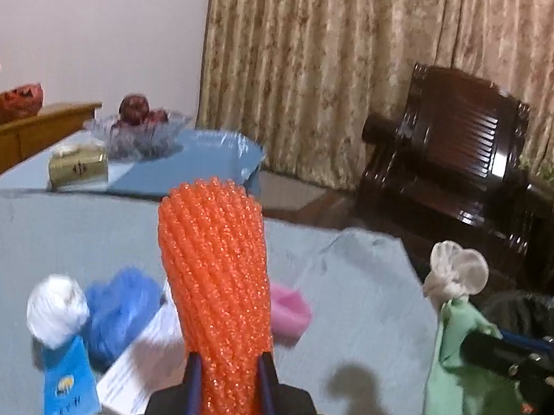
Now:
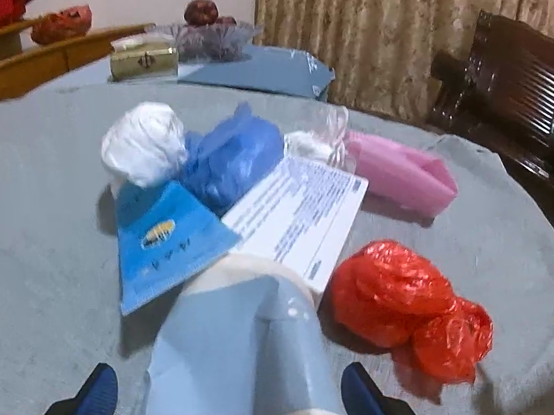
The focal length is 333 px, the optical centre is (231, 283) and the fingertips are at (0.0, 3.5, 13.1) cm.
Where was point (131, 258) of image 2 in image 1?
[49, 399]
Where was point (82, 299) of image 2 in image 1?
out of view
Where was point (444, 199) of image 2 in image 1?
[297, 327]
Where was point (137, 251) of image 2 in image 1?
[53, 396]
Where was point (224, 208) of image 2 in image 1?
[109, 361]
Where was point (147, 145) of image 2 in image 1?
[53, 319]
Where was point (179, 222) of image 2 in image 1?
[75, 380]
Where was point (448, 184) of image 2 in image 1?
[303, 312]
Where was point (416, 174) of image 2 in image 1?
[271, 311]
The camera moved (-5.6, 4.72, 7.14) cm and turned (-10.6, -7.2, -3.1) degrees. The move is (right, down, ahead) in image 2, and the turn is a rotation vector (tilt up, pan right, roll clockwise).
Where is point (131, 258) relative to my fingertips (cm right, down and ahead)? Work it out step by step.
Same point in image 1: (49, 399)
Lens distortion: too large to triangulate
Depth by eye ≈ 13.7 cm
Right of the camera ≈ -4.3 cm
Down from the camera ≈ -1.1 cm
Offset = (right, down, depth) - fingertips = (-4.3, -1.1, 13.7) - (0.0, 3.5, 13.1) = (-4.3, -4.6, 0.6) cm
Would closing now pinch that exact spot? no
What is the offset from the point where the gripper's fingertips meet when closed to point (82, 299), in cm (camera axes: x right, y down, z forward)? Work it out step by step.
Same point in image 1: out of view, so can't triangulate
Depth by eye ≈ 15.7 cm
Right of the camera ≈ -7.6 cm
Down from the camera ≈ 0.8 cm
Offset = (right, down, depth) - fingertips = (-7.6, 0.8, 15.7) - (0.0, 3.5, 13.1) = (-7.6, -2.7, 2.6) cm
Would closing now pinch that exact spot? no
